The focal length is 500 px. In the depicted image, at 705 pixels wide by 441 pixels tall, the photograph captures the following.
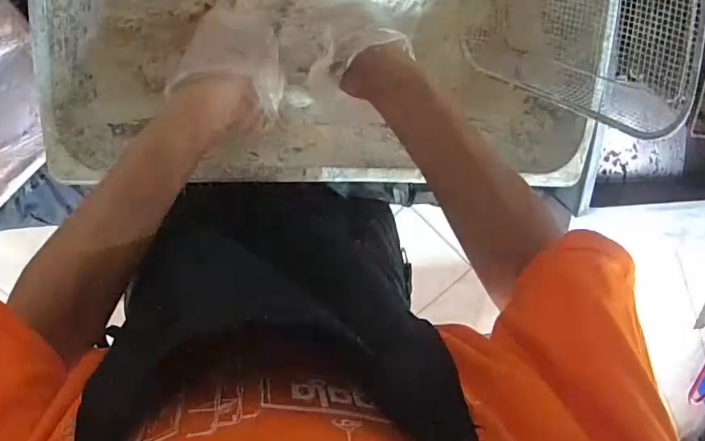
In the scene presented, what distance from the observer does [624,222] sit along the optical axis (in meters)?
2.027

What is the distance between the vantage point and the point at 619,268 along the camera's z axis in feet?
1.015

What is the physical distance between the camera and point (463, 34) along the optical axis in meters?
0.526

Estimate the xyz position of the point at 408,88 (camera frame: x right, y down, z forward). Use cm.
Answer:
(4.5, -10.2, 37.5)

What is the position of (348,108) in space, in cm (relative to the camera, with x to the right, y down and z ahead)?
(-0.3, -13.0, 56.8)

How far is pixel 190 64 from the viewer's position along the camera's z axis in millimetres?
358

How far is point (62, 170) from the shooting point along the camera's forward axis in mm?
371

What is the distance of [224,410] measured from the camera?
0.705 ft

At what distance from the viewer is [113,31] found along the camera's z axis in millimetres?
442

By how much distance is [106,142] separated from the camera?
40.6 centimetres

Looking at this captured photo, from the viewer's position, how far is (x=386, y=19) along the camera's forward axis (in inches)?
19.83
